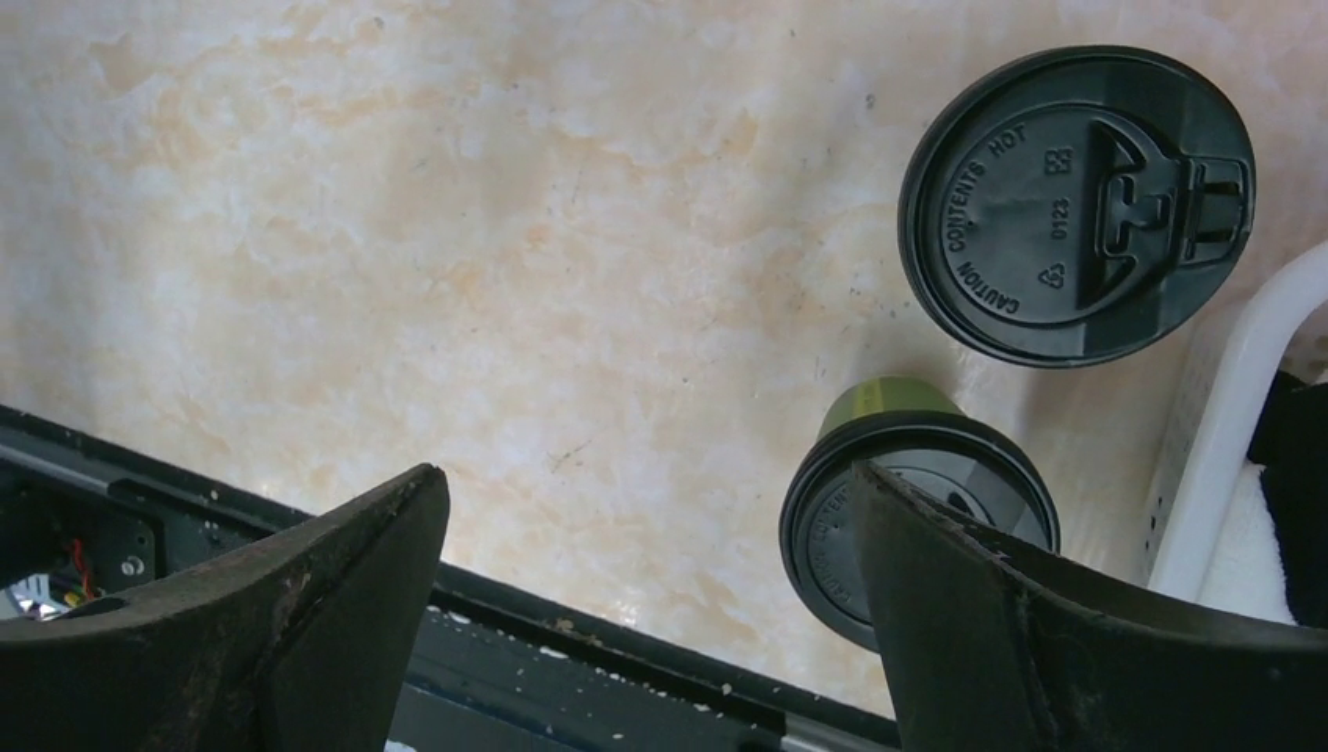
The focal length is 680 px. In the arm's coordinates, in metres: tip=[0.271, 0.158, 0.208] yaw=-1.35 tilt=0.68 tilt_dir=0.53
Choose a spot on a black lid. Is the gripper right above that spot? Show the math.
Black lid: at (1076, 202)
Going straight down, the gripper lands at: (746, 337)
Gap right in the picture ≈ 0.102 m
Gap up in the picture ≈ 0.061 m
Picture right, in the arm's axes = (cos(yaw), sin(yaw)) = (cos(-1.35), sin(-1.35)) = (0.219, -0.976)
Picture up, in the arm's axes = (-sin(yaw), cos(yaw)) = (0.976, 0.219)
Move = gap right * picture right + gap up * picture up = 0.102 * (0.219, -0.976) + 0.061 * (0.976, 0.219) = (0.082, -0.086) m
Goal = tip + move = (0.271, 0.158) + (0.082, -0.086) = (0.353, 0.072) m
Length of the move = sqrt(0.082^2 + (-0.086)^2) = 0.119 m
Lined up (within 0.02 m)? 0.119 >= 0.02, so no
